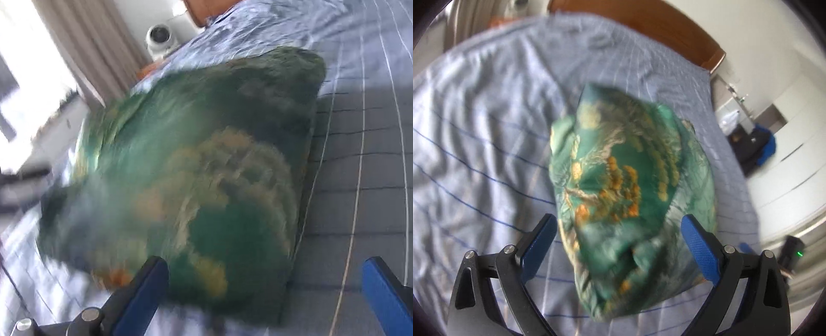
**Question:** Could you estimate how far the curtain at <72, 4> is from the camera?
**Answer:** 165.4 cm.

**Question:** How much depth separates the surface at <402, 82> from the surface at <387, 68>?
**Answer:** 8.7 cm.

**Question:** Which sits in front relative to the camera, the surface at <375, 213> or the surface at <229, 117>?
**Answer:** The surface at <375, 213>.

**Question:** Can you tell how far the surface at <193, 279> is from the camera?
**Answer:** 16.3 cm.

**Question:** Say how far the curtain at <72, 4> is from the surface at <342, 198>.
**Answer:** 236.5 cm.

